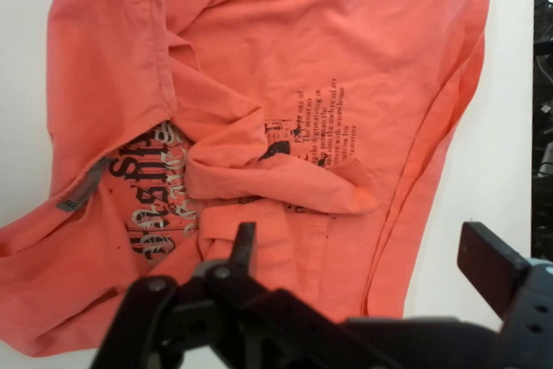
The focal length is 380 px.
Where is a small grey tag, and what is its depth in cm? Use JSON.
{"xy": [78, 196], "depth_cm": 32.8}
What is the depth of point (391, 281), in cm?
45.2
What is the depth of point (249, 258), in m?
0.127
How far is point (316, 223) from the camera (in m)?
0.414
